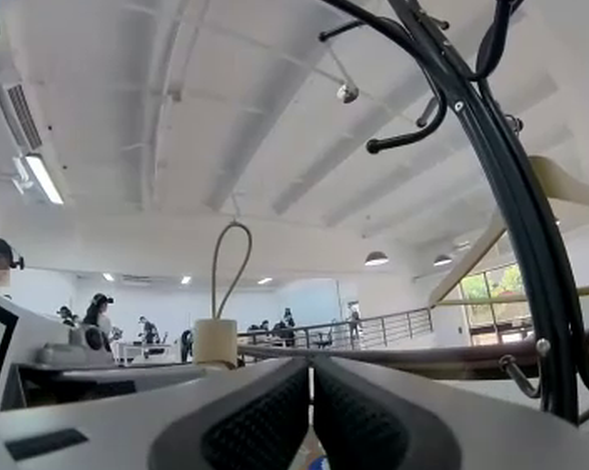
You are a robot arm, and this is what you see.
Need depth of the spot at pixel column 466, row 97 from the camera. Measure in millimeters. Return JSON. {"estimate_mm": 218}
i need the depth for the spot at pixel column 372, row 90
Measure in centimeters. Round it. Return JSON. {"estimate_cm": 280}
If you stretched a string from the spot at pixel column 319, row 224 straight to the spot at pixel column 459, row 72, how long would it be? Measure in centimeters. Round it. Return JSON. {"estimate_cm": 527}
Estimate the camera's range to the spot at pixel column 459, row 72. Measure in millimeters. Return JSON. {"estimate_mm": 223}
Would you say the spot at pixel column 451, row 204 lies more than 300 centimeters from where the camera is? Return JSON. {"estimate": true}
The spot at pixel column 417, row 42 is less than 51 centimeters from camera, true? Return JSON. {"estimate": true}
